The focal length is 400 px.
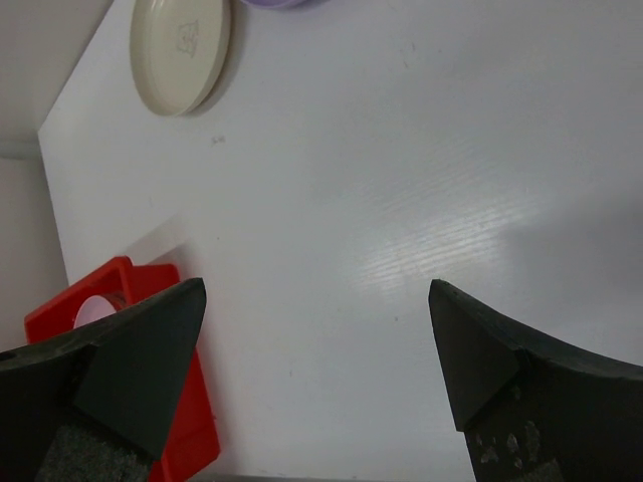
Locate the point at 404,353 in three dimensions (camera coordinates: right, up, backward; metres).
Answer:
(0.061, -0.096, -0.326)

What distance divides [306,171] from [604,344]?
26.9 centimetres

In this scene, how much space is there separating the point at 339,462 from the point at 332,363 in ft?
0.32

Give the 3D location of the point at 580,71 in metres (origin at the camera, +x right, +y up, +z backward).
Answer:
(0.153, 0.102, -0.238)

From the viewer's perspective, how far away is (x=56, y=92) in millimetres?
760

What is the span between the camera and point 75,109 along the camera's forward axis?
70.7 cm

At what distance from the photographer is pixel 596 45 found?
0.23 metres

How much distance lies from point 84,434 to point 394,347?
0.28m

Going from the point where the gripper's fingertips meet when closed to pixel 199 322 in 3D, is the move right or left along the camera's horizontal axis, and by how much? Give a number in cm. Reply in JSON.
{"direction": "left", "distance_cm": 4.2}

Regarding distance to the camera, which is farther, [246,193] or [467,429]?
[246,193]

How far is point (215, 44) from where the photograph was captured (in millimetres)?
447

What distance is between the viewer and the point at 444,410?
0.31 m

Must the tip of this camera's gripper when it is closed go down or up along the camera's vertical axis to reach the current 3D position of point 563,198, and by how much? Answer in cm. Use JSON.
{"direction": "up", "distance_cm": 4.4}

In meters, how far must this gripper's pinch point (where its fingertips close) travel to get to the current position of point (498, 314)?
0.07

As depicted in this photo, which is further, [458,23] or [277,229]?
[277,229]

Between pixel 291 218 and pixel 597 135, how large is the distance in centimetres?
25.8

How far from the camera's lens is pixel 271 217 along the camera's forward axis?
41.1 centimetres

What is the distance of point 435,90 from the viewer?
11.60 inches

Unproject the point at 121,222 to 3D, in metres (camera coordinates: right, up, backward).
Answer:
(-0.332, 0.025, -0.620)

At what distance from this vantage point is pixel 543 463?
0.238 feet

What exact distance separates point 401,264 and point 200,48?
356 millimetres

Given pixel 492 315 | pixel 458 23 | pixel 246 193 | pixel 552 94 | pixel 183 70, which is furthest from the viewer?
pixel 183 70

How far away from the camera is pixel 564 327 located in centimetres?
25.3

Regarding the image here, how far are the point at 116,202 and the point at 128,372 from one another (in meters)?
0.62

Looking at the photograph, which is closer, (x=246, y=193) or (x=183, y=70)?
(x=246, y=193)

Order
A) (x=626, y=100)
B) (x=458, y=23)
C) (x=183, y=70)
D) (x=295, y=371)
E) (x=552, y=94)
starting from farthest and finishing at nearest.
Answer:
1. (x=183, y=70)
2. (x=295, y=371)
3. (x=458, y=23)
4. (x=552, y=94)
5. (x=626, y=100)

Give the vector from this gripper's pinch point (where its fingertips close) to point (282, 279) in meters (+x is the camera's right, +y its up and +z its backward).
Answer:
(-0.043, -0.024, -0.257)
